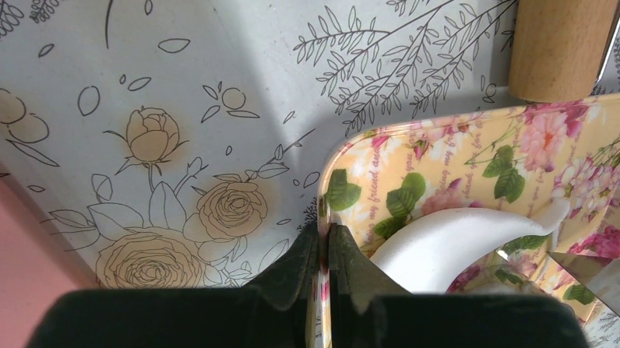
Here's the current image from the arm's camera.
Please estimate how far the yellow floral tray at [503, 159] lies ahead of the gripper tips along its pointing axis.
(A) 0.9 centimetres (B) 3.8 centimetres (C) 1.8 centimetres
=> B
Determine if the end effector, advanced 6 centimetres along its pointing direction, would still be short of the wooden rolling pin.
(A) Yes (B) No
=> B
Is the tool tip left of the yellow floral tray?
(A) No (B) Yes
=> B
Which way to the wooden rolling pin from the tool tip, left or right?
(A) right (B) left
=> A
